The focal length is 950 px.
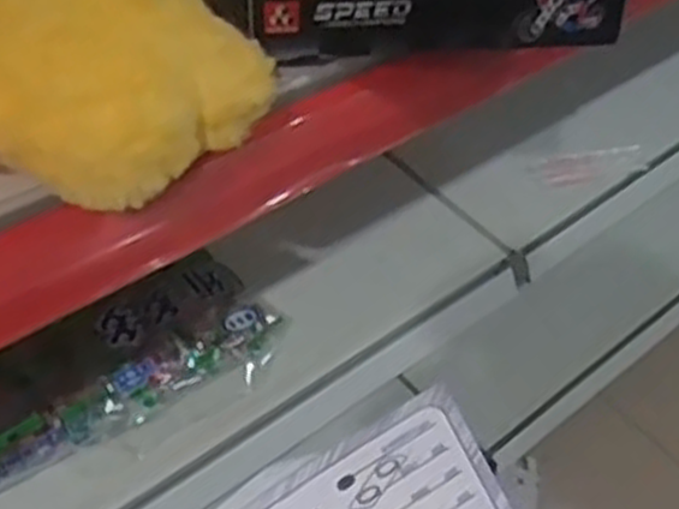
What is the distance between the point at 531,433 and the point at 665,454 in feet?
0.624

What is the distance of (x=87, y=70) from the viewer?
0.371 metres

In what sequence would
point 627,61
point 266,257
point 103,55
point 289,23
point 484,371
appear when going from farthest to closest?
point 484,371
point 627,61
point 266,257
point 289,23
point 103,55

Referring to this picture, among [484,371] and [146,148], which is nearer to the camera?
[146,148]

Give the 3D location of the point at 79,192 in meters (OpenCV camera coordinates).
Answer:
(-0.102, -0.024, 0.376)

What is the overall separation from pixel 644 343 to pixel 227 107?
3.494 feet

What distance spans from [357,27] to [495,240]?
0.416 metres

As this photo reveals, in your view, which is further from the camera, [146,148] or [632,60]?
[632,60]

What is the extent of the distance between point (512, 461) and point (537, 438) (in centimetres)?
4.6

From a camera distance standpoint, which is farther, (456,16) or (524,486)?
(524,486)

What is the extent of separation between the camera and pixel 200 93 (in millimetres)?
403

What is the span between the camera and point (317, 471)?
0.248m

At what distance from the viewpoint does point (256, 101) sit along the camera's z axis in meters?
0.426

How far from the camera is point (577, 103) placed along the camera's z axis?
3.255 feet

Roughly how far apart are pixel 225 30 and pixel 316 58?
3.58 inches

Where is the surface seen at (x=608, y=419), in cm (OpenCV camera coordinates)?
(35.8, 22.0, 126.6)

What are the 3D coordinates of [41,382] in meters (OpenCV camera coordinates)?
(-0.213, 0.091, 0.689)

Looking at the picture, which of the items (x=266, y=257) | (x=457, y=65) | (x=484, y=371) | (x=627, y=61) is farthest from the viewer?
(x=484, y=371)

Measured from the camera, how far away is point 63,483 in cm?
67.8

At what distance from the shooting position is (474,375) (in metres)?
1.379

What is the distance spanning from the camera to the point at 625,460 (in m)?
1.242

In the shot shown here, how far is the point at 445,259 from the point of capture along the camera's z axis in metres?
0.841
